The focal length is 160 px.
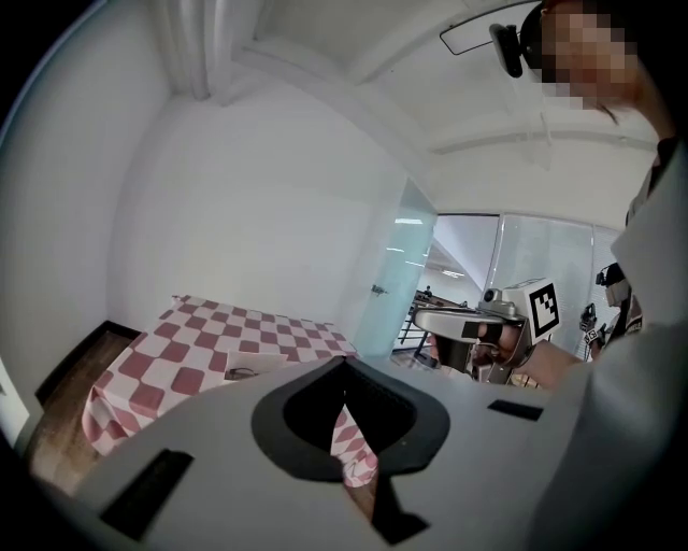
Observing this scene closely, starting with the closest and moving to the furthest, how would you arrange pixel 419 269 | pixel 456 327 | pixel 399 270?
pixel 456 327, pixel 399 270, pixel 419 269

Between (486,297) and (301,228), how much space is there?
4.428 feet

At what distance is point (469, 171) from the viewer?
1.792 m

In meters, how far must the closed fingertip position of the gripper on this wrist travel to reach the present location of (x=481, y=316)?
0.156

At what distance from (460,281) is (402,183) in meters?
2.286

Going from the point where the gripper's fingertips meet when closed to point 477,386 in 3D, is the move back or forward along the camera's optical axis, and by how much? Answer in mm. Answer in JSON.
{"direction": "back", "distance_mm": 59}

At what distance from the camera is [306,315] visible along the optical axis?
59.94 inches

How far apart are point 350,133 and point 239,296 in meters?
1.856

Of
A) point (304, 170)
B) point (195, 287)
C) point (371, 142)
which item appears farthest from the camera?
point (371, 142)

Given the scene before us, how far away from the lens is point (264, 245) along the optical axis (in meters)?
1.209

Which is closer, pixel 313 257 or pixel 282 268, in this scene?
pixel 282 268

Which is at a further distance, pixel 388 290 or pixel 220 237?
pixel 388 290

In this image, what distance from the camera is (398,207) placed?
179.2 centimetres

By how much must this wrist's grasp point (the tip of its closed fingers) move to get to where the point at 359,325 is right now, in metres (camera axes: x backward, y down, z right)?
(-1.704, 0.513, 0.164)

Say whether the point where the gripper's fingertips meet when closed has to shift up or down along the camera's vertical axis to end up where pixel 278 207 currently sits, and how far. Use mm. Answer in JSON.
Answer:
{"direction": "up", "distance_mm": 610}

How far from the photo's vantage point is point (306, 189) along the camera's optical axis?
127.1 cm

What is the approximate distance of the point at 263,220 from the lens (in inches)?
45.61

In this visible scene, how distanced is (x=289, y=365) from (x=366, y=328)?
150.6cm

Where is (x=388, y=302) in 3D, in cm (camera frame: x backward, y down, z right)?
(-198.0, 33.5, 55.2)

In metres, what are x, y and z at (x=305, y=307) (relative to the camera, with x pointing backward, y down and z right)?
(-1.501, 0.294, -0.368)

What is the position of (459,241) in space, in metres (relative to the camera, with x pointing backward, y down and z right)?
(-2.429, -0.600, 1.981)

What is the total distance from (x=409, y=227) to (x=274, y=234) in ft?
5.150

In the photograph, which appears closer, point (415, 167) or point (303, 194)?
point (303, 194)

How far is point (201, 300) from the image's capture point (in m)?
0.600

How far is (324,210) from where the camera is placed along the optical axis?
4.562 feet

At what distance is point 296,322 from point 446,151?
3269 millimetres

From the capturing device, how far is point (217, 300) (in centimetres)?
109.3
